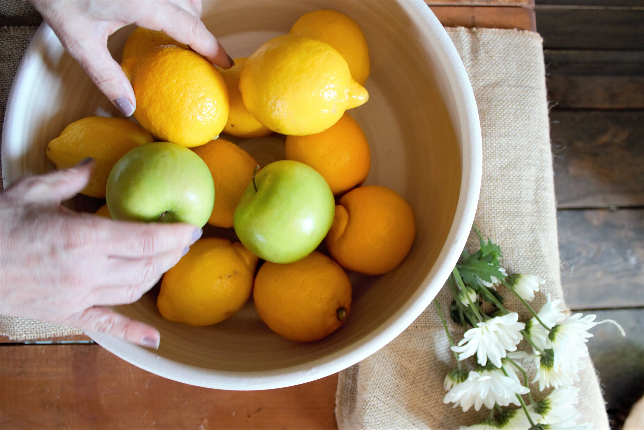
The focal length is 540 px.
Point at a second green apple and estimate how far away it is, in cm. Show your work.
Position in the image: (284, 211)
Opposite edges: (253, 253), (315, 171)
Apparent span = √((315 − 253)² + (253 − 171)²) = 103 px
Actual span ≈ 7.6 cm
Depth = focal length × actual span / apparent span = 540 × 7.6 / 103 = 39.8 cm
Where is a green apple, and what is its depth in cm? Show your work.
Position in the image: (160, 185)
Opposite edges: (107, 183), (213, 188)
Apparent span = √((213 − 107)² + (188 − 183)²) = 106 px
Actual span ≈ 7.4 cm
Depth = focal length × actual span / apparent span = 540 × 7.4 / 106 = 37.7 cm
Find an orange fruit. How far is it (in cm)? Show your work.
Position in the image: (178, 95)
Opposite edges: (136, 55), (217, 134)
Apparent span = √((217 − 136)² + (134 − 55)²) = 113 px
Actual span ≈ 8.4 cm
Depth = focal length × actual span / apparent span = 540 × 8.4 / 113 = 40.1 cm
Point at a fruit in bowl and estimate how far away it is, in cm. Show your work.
Position in the image: (298, 85)
Opposite edges: (240, 77), (367, 95)
Apparent span = √((367 − 240)² + (95 − 77)²) = 128 px
Actual span ≈ 9.5 cm
Depth = focal length × actual span / apparent span = 540 × 9.5 / 128 = 40.1 cm
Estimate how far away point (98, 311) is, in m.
0.37
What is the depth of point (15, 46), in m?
0.49
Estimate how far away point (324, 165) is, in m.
0.44
